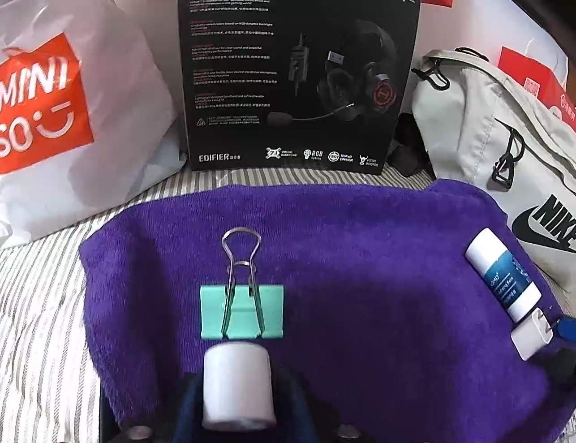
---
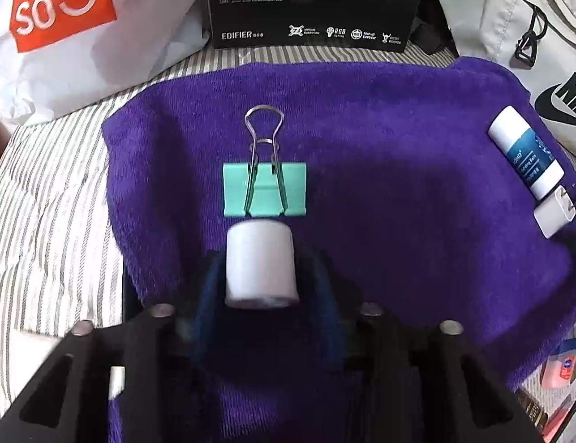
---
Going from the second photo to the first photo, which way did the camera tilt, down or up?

up

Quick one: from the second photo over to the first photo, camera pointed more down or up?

up

